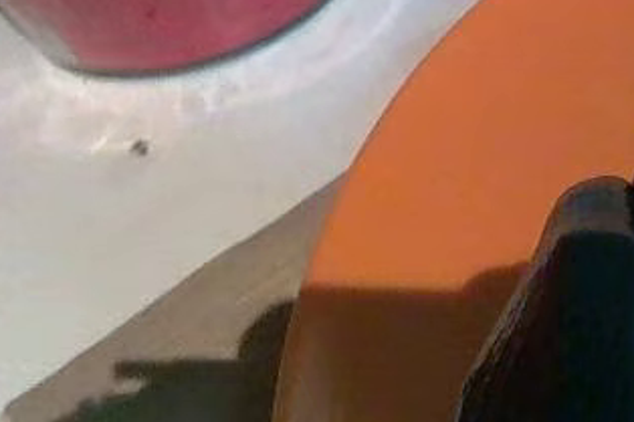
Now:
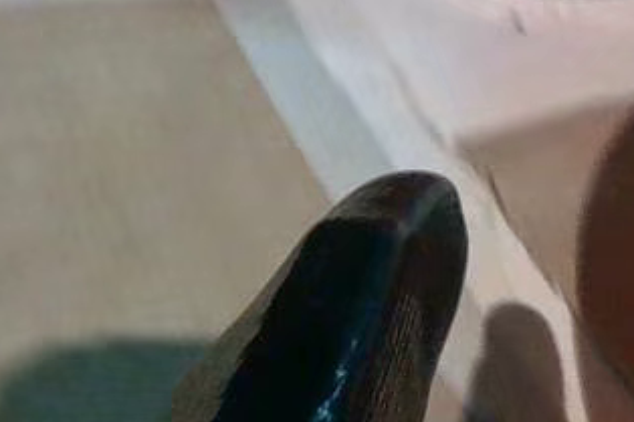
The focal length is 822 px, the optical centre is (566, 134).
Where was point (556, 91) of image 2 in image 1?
[175, 245]
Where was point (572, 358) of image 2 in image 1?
out of view
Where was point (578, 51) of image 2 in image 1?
[221, 158]
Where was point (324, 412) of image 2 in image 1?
on the gripper
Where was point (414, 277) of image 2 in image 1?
on the gripper
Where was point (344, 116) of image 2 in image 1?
out of view
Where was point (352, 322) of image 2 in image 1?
on the gripper
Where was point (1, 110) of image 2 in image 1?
out of view
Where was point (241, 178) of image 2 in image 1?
out of view
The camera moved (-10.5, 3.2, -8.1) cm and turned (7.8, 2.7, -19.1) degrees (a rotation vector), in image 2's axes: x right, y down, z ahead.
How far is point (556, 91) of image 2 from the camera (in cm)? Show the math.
Match in image 1: (175, 245)
Lens distortion: small
Without the rotation = (175, 245) rotated by (-7.8, -2.7, 19.1) degrees = (85, 216)
Disparity in x = 85 - 556 = -471 px
Pixels from centre = 85 - 566 = -481 px
Depth = (focal length · move right - pixels from centre · move ahead) / disparity = (822 · (-10.5) - (-481) · (-8.1)) / (-471) = (-8631 - 3896.1) / (-471) = -12527.1 / (-471) = 26.6 cm
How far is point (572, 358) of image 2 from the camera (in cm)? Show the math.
Match in image 1: out of view, so can't triangulate
Estimated depth ≈ 18.0 cm
